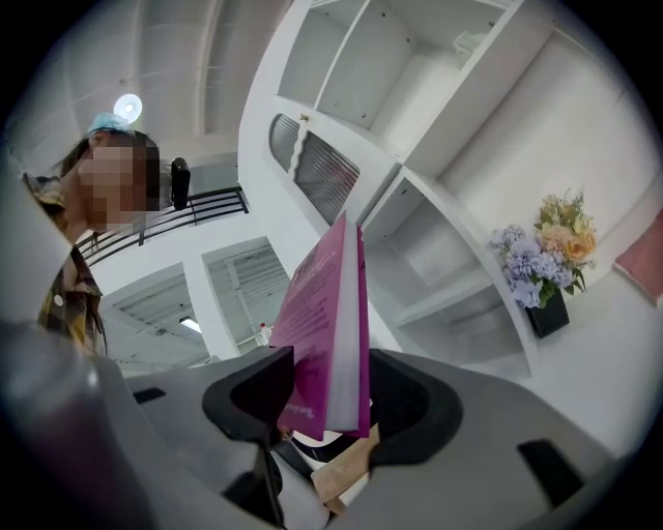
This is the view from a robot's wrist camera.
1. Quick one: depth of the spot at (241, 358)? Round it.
8 centimetres
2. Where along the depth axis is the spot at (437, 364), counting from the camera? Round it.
6 centimetres
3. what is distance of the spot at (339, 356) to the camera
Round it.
9 centimetres
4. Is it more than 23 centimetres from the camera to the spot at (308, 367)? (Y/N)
N
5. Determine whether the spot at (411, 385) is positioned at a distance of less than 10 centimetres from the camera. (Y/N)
Y
